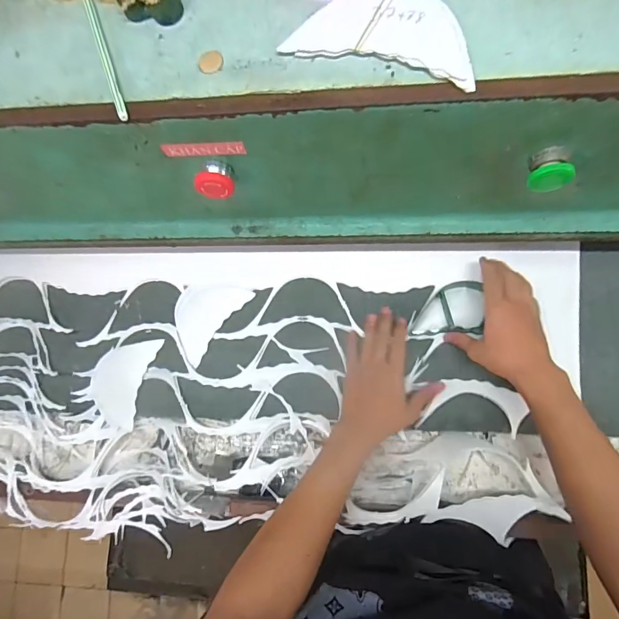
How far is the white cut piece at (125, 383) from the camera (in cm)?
60.9
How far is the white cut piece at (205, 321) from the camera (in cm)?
60.9
